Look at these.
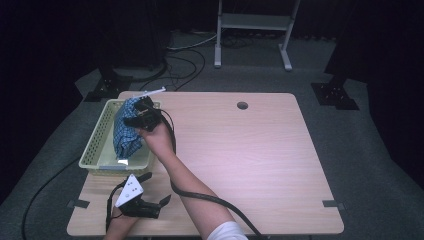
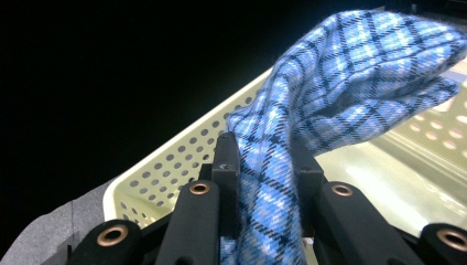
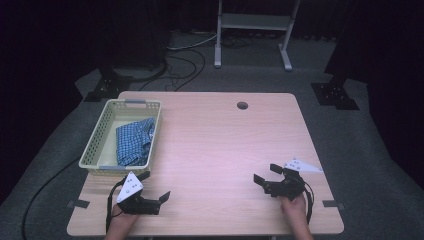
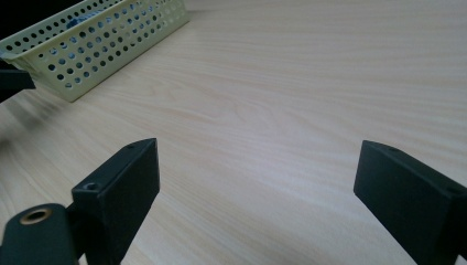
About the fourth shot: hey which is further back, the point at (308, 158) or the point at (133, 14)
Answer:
the point at (133, 14)
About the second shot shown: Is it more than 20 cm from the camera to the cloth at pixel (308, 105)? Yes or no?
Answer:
no
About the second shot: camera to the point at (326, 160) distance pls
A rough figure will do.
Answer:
27 cm
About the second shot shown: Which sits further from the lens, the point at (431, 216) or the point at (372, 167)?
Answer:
the point at (372, 167)
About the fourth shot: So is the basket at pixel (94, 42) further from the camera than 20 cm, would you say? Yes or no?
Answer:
yes
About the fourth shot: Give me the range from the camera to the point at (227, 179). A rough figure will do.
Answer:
18 cm
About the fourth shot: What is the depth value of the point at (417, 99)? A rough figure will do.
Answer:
18 cm
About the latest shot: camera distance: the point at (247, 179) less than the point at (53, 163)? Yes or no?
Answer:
yes
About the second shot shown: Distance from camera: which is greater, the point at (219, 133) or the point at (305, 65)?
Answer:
the point at (219, 133)
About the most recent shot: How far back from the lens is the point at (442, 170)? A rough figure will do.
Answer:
14 cm
